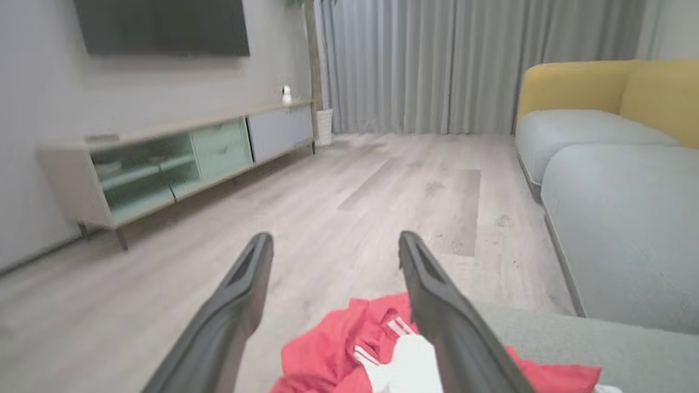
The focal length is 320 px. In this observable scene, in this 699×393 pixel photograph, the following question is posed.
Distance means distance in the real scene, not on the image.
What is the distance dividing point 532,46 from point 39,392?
4.013 m

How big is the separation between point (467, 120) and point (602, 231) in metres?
2.974

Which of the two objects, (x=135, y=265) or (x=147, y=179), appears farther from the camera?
(x=147, y=179)

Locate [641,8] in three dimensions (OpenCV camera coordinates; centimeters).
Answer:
(249.6, -161.2, 274.1)

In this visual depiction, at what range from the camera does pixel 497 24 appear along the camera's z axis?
124.18 inches

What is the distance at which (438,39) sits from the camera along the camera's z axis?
11.078 feet

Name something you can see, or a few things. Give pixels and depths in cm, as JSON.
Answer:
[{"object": "wooden floor", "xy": [372, 183], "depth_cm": 214.9}]

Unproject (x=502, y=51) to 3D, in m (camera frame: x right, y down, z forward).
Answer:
(1.498, -1.427, 3.217)

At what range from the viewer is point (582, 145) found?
137.1cm

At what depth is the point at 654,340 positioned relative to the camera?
0.372m

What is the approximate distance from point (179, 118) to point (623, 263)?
2.280 metres

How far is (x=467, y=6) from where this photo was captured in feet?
10.457

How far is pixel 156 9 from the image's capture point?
68.17 inches

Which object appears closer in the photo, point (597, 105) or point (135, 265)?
point (135, 265)

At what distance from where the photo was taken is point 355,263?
123.7 centimetres

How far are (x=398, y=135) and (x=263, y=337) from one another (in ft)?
10.295

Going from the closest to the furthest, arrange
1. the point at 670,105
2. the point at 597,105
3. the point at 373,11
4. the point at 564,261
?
the point at 564,261 → the point at 670,105 → the point at 597,105 → the point at 373,11

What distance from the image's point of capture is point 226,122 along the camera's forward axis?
1953 mm
